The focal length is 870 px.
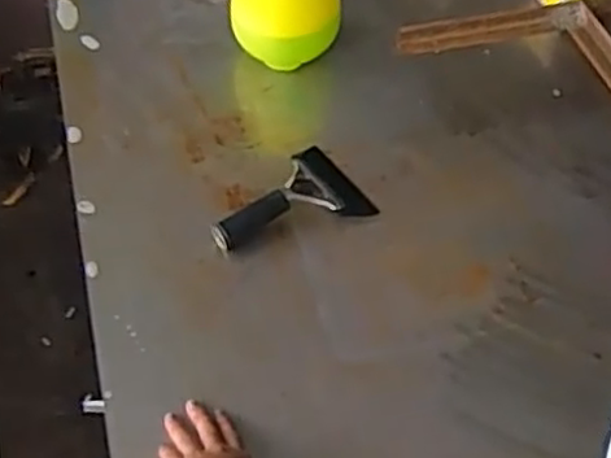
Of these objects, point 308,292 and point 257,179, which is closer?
point 308,292

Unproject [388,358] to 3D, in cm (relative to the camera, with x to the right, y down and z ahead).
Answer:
(8.2, 12.8, 86.6)

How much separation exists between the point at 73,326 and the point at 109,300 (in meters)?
0.95

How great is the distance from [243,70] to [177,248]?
31.1 cm

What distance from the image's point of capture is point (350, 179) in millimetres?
1028

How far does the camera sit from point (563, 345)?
2.911 feet

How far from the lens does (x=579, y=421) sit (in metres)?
0.84

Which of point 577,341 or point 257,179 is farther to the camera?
point 257,179

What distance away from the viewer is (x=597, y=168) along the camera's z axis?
40.54 inches

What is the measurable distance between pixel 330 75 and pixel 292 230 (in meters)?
0.27

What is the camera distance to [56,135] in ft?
7.11

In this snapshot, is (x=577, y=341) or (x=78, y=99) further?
(x=78, y=99)

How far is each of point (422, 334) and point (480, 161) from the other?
0.27 m

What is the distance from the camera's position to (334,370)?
854mm

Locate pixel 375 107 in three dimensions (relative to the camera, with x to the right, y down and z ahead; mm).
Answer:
(89, -155, 1103)

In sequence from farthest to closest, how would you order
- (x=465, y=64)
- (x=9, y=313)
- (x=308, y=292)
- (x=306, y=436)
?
(x=9, y=313), (x=465, y=64), (x=308, y=292), (x=306, y=436)

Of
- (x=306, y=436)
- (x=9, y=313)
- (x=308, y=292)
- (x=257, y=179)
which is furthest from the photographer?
(x=9, y=313)

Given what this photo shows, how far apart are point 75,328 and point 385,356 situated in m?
1.09

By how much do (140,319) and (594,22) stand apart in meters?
0.66

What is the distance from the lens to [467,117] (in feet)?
3.62

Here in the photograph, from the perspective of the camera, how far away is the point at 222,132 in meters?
1.08

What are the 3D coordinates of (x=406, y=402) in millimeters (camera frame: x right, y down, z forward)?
(97, 167, 840)

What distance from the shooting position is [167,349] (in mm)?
873
